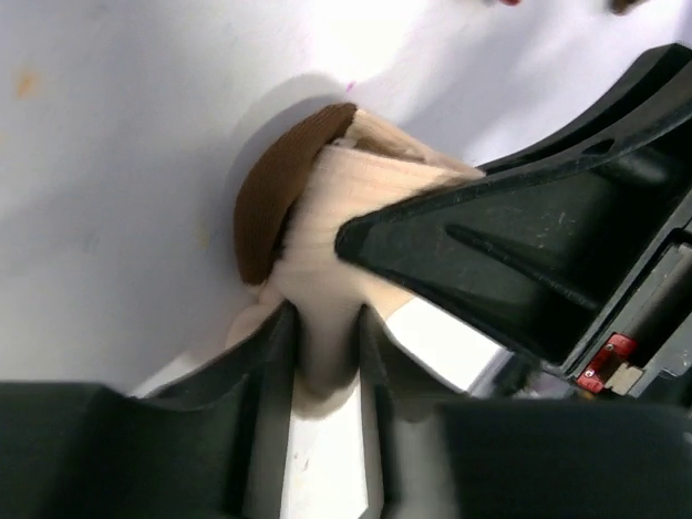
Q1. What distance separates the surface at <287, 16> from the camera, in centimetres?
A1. Approximately 12.8 cm

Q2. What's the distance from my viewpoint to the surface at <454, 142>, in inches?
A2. Approximately 8.3 in

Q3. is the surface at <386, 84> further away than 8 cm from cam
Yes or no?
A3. Yes

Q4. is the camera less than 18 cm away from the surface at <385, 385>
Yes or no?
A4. Yes

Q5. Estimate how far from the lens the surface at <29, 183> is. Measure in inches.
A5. Approximately 3.9 in

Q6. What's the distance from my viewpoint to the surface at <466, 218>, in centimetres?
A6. Approximately 12.9 cm

